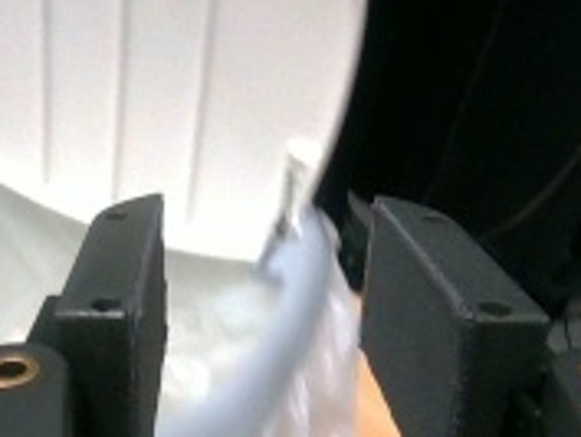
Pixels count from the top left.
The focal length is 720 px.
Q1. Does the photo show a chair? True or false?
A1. False.

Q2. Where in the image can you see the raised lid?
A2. <142, 14>

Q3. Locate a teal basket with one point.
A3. No teal basket in this image.

